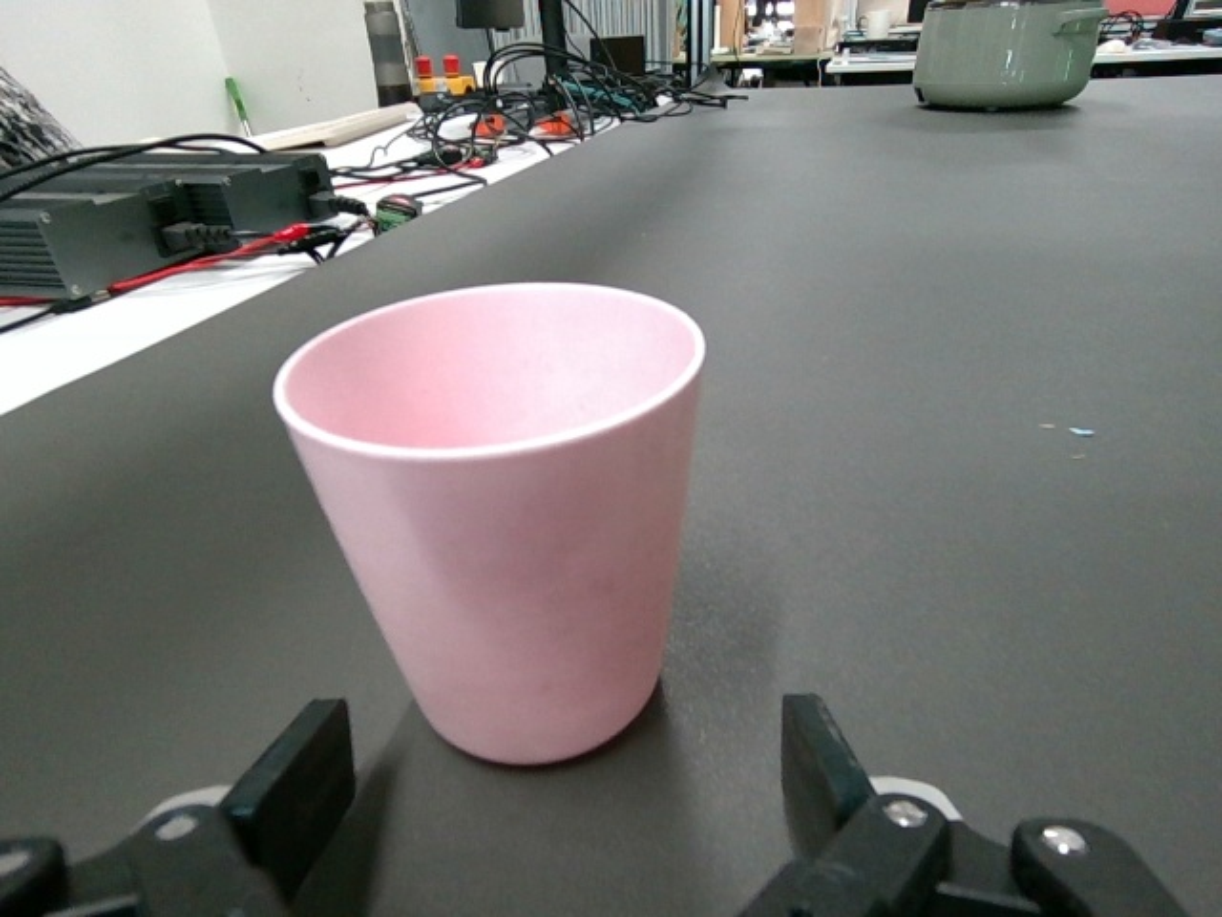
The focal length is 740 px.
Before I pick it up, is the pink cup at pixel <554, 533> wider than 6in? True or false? false
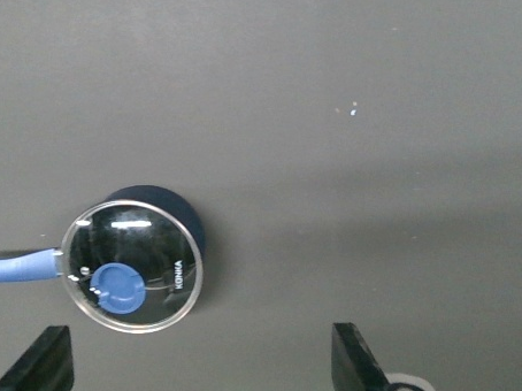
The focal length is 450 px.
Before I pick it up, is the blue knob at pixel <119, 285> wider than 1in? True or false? true
